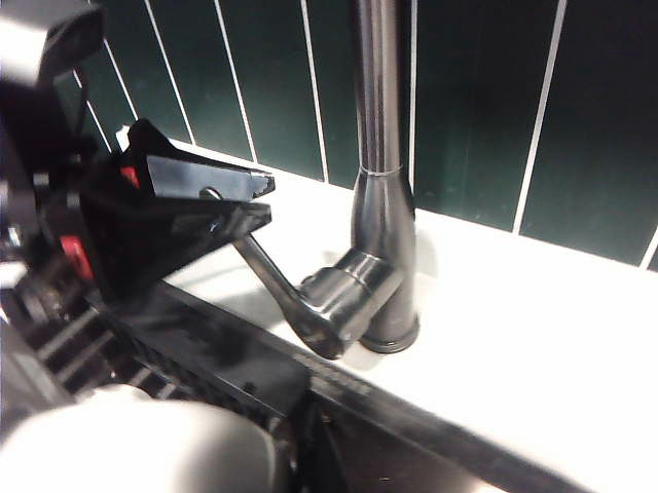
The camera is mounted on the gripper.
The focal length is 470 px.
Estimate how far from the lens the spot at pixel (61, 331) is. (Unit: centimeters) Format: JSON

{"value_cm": 38.3}

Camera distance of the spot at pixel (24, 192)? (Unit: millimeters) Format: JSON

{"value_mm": 215}

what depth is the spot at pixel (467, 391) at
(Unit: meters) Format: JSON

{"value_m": 0.304}

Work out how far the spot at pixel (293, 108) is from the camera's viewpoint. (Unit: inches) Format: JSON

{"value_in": 14.1}

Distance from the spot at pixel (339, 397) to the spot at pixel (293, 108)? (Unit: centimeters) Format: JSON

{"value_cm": 21.4}

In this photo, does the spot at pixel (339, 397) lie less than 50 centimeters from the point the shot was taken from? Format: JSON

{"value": true}

